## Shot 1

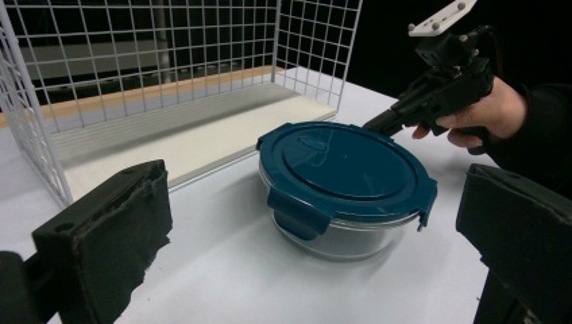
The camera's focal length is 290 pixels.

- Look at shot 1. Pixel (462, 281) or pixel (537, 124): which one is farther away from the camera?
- Pixel (537, 124)
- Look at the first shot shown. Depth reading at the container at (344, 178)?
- 0.230 metres
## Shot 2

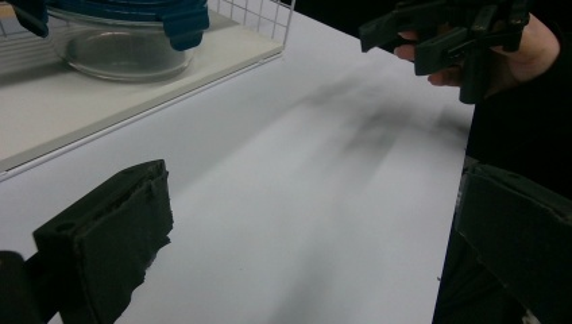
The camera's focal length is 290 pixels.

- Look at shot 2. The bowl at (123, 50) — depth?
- 0.254 metres
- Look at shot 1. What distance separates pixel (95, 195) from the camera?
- 0.067 metres
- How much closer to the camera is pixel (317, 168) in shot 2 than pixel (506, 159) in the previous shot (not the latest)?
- 0.064 metres
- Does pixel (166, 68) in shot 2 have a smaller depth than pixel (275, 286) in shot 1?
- No
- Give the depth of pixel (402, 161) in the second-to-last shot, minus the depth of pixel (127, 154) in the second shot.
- 0.041 metres
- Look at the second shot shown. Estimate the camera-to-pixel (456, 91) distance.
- 0.472 metres
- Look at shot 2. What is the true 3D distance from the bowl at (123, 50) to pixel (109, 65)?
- 0.019 metres
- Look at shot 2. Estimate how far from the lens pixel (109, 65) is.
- 0.257 metres
